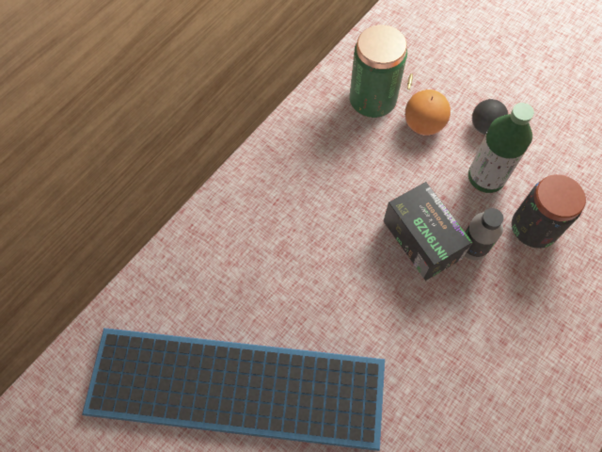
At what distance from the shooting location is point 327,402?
2.888ft

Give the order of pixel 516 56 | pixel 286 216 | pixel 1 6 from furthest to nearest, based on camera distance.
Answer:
pixel 516 56 > pixel 286 216 > pixel 1 6

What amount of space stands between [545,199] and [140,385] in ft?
2.16

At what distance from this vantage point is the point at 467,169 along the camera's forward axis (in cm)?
105.4

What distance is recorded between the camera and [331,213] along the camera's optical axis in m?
1.02

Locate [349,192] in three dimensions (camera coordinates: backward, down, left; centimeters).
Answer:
(-103.8, -5.7, -8.3)

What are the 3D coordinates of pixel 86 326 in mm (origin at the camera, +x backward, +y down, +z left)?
(-947, 157, 336)

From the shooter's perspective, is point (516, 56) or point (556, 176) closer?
point (556, 176)

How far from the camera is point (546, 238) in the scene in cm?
95.0

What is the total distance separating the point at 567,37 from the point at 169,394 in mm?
977

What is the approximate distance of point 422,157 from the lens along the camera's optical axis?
1.06m

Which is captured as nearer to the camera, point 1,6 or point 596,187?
point 1,6

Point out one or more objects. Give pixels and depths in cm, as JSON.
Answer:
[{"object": "box", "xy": [426, 231], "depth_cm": 92.7}, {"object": "keyboard", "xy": [238, 388], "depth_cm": 89.0}]

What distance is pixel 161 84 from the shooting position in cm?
118.6

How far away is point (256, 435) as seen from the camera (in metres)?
0.87

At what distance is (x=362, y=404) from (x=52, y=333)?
2.794 feet

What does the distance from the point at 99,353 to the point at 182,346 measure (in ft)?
0.41

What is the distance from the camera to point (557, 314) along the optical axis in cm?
94.7
